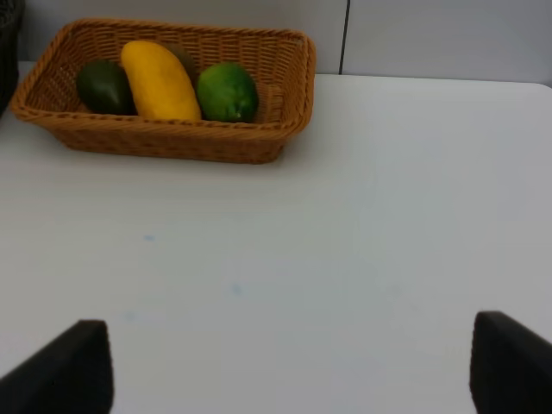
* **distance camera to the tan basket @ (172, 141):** 0.512m
